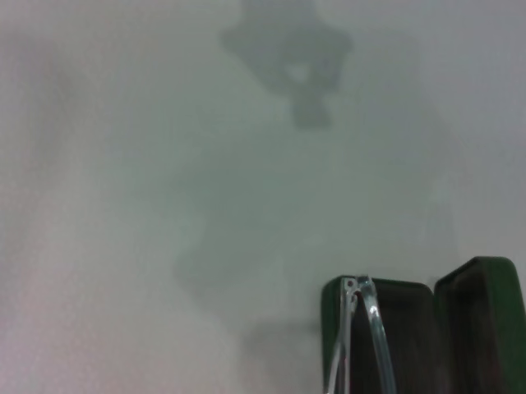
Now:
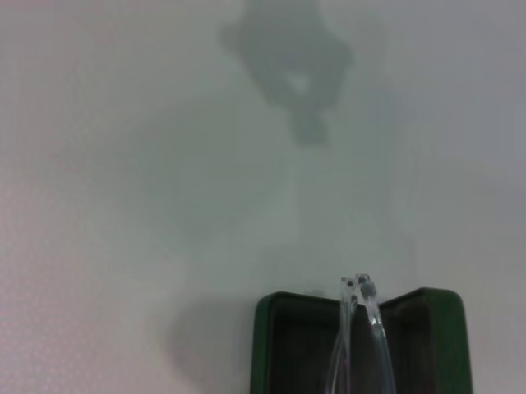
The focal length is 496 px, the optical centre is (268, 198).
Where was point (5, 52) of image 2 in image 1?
[87, 91]
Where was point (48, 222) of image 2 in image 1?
[137, 230]
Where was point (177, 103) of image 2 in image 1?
[234, 118]
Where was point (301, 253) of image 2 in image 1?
[358, 241]
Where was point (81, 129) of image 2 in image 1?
[156, 149]
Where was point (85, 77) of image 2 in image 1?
[155, 104]
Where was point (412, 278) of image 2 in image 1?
[468, 258]
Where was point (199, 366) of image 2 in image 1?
[276, 347]
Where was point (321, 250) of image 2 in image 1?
[377, 238]
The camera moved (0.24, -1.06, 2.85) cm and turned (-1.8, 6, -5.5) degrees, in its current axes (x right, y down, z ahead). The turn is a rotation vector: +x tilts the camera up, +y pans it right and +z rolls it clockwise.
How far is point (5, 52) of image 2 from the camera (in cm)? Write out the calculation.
Match in image 1: (87, 91)
Lens distortion: small
With the camera's turn undone = (87, 91) rotated by (1.8, -6, 5.5) degrees = (37, 49)
Parallax in x = 37 - 5 = 32 px
Pixels from centre = 37 - 268 = -231 px
Depth = (focal length * move right - pixels from centre * move ahead) / parallax = (496 * 0.24 - (-231) * 2.85) / 32 = (119.04 - (-658.35)) / 32 = 777.39 / 32 = 24.3 cm
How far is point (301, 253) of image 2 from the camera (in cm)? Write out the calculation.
Match in image 1: (358, 241)
Lens distortion: small
With the camera's turn undone = (358, 241) rotated by (1.8, -6, 5.5) degrees = (301, 231)
Parallax in y = 231 - 253 = -22 px
Pixels from centre = 231 - 198 = 33 px
Depth = (focal length * move down - pixels from centre * move ahead) / parallax = (496 * (-1.06) - 33 * 2.85) / (-22) = (-525.76 - 94.05) / (-22) = -619.81 / (-22) = 28.2 cm
